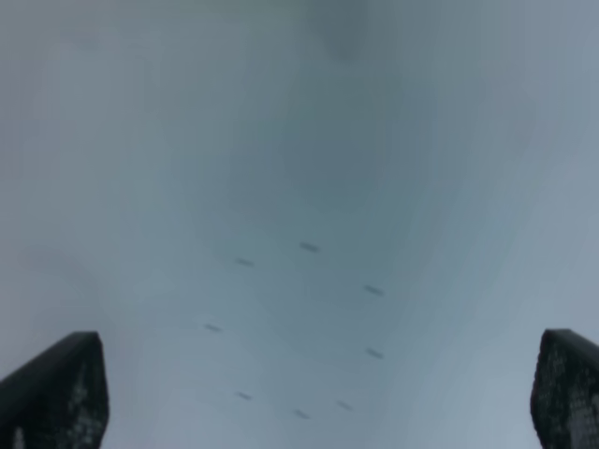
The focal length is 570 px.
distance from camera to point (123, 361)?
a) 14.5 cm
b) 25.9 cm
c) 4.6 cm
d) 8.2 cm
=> b) 25.9 cm
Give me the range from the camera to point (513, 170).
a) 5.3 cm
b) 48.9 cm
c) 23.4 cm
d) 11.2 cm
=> c) 23.4 cm
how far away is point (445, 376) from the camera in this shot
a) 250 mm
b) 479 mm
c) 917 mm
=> a) 250 mm
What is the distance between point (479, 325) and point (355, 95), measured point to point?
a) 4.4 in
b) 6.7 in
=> a) 4.4 in
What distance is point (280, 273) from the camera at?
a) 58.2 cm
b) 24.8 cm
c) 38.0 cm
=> b) 24.8 cm
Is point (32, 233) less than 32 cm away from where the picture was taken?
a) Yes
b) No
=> a) Yes
